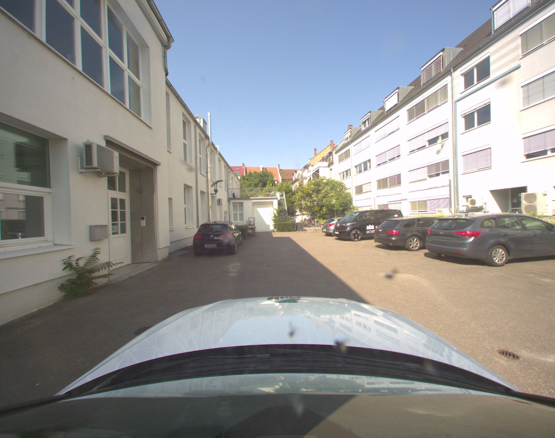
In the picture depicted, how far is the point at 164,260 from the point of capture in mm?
7674

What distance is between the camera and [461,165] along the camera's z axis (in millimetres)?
15933

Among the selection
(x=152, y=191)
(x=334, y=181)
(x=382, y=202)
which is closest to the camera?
(x=152, y=191)

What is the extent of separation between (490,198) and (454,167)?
3.53 m

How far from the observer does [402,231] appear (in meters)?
8.74

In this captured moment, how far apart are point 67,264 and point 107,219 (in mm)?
1321

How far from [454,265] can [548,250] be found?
271 centimetres

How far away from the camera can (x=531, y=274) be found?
5.08 meters

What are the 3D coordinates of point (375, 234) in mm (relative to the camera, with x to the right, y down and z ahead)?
(4450, 769, 9872)

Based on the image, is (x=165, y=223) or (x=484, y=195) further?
(x=484, y=195)

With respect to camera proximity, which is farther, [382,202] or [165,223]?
[382,202]

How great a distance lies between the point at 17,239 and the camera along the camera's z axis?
3.58m

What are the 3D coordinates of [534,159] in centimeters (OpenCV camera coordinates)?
(1465, -334, 1201)

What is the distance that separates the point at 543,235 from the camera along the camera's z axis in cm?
609

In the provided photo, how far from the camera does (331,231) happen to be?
1555 centimetres

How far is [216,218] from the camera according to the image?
18245 millimetres

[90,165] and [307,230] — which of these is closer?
[90,165]

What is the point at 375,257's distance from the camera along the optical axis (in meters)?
7.66

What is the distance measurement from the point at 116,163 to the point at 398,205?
24.4 m

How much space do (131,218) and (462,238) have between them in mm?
10536

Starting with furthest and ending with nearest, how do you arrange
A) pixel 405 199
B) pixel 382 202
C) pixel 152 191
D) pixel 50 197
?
pixel 382 202 > pixel 405 199 > pixel 152 191 > pixel 50 197

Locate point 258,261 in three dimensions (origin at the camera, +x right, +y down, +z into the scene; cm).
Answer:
(-85, 160, 773)

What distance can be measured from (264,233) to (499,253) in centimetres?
1780
